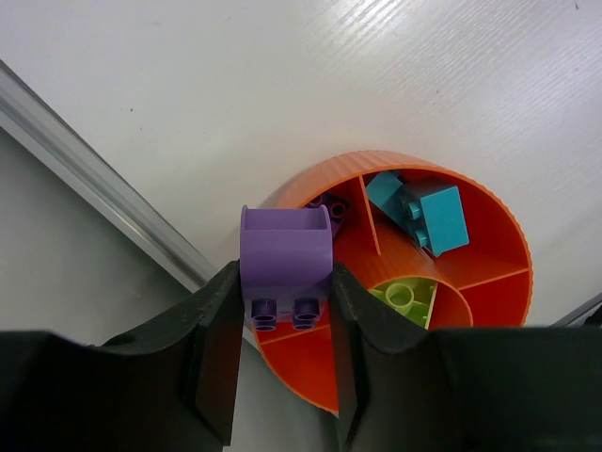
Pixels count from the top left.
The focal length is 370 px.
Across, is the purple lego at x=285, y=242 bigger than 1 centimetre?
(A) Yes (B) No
(A)
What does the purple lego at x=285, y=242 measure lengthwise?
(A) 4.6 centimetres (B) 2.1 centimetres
(A)
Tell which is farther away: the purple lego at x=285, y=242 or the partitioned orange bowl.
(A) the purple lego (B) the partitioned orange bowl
(B)
